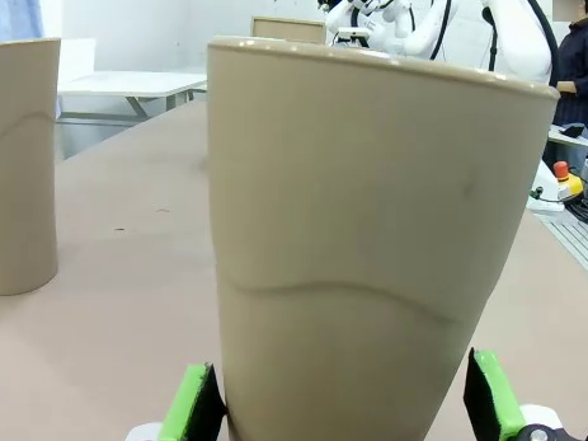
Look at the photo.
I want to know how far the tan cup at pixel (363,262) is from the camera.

Roughly 9.1 centimeters from the viewpoint.

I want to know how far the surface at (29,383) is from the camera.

Roughly 19.7 centimeters from the viewpoint.

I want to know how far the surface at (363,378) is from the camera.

Roughly 10.4 centimeters from the viewpoint.

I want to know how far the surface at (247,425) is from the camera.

Roughly 12.8 centimeters from the viewpoint.

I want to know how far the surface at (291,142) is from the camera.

Roughly 8.5 centimeters from the viewpoint.

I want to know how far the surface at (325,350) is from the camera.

Roughly 10.1 centimeters from the viewpoint.

